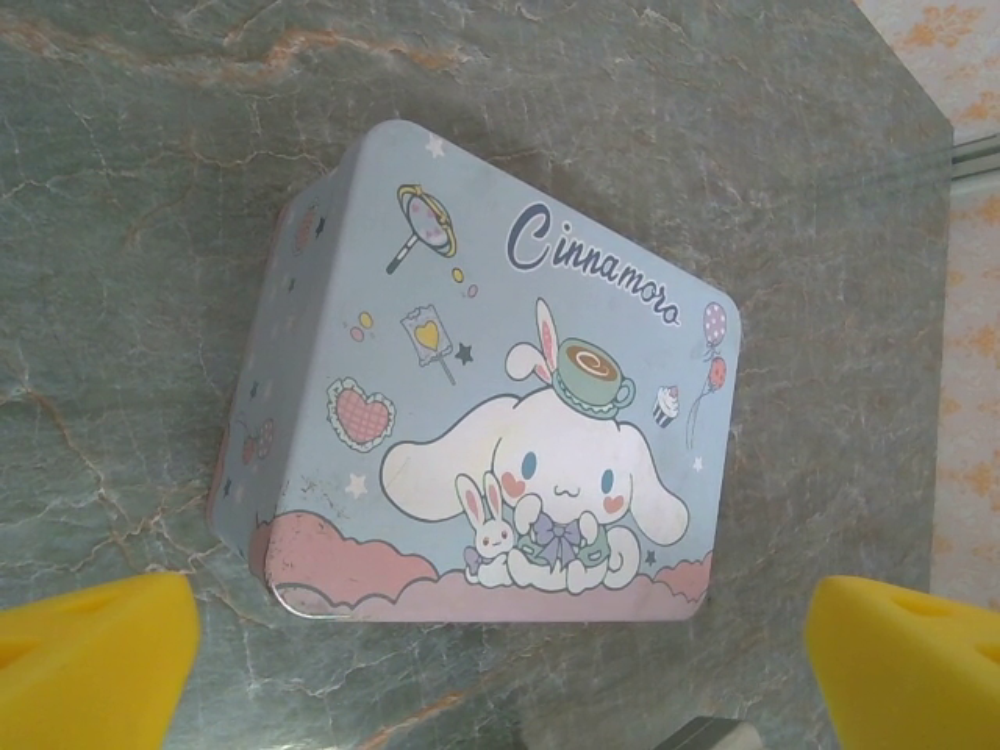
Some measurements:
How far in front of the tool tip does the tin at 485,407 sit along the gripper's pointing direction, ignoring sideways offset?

about 0.084 metres

